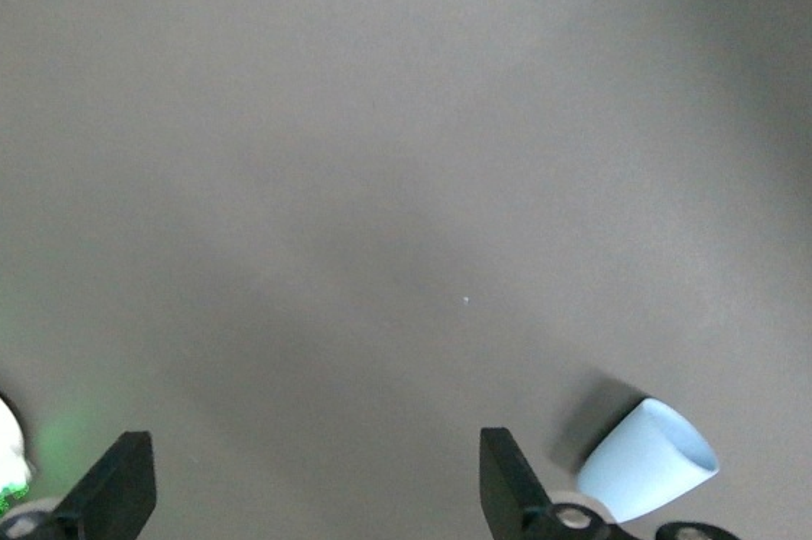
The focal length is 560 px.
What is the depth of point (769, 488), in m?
0.544
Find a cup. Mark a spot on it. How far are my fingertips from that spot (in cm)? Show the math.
Where the fingertips would meet: at (319, 466), depth ≈ 16.4 cm
Cup: at (653, 458), depth ≈ 49.1 cm
Forward = object depth − fingertip depth = 49.1 − 16.4 = 32.7 cm
Right of the fingertips ≈ 27.5 cm
Down from the fingertips ≈ 11.8 cm
Total distance = √(forward² + right² + down²) = √(32.7² + 27.5² + 11.8²) = 44.3 cm
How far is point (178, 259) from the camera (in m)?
0.523
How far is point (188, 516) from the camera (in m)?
0.636
